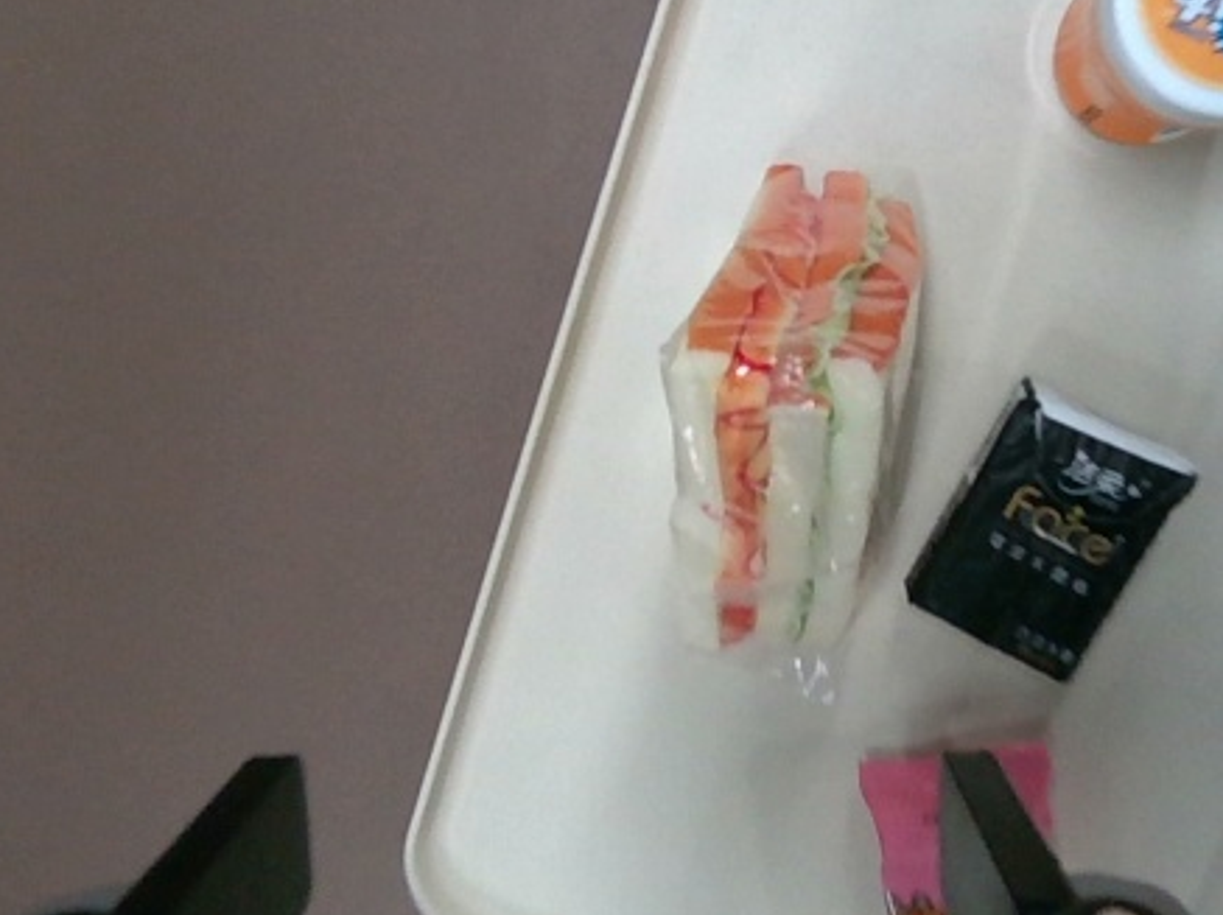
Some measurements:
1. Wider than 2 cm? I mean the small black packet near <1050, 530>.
yes
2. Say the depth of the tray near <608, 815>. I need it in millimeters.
364 mm
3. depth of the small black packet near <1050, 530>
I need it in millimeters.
301 mm
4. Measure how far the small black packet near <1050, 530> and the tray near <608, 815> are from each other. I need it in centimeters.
17.7 cm
